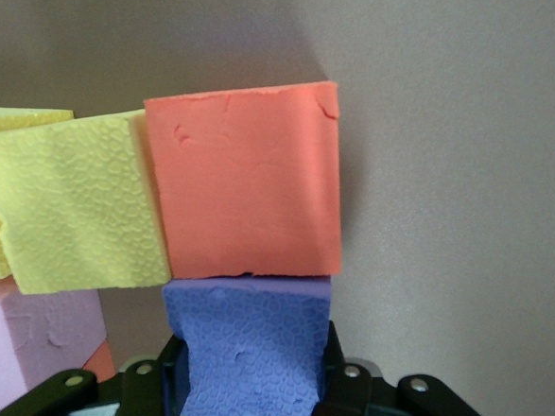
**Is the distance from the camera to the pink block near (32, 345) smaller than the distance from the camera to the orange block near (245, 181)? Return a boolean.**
False

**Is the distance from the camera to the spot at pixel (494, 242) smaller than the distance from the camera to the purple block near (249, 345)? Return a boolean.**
False

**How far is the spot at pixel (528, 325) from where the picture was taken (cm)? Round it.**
19cm

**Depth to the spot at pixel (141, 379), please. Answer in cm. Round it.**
11cm

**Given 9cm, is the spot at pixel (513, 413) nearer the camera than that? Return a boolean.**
False

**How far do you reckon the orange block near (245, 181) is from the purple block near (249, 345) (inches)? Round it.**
2in

